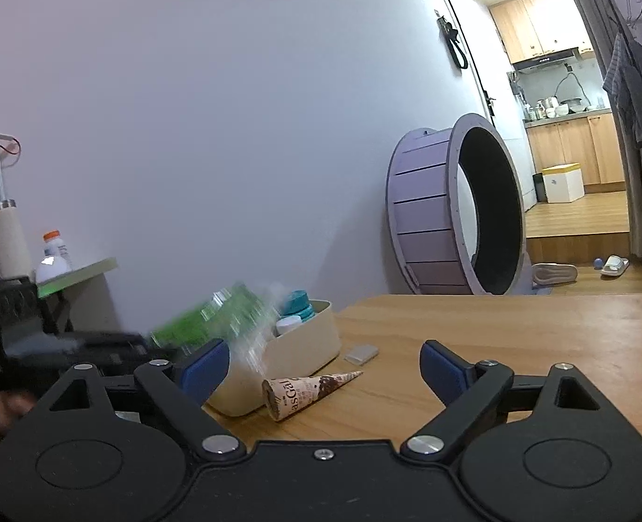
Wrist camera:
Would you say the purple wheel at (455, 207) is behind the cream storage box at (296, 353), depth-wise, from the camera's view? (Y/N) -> Y
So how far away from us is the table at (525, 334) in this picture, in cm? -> 35.0 cm
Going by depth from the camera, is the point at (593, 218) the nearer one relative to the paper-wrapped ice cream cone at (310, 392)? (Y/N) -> N
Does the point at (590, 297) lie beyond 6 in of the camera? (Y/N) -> Y
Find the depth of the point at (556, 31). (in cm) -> 235.4 cm
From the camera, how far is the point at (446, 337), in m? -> 0.415 m
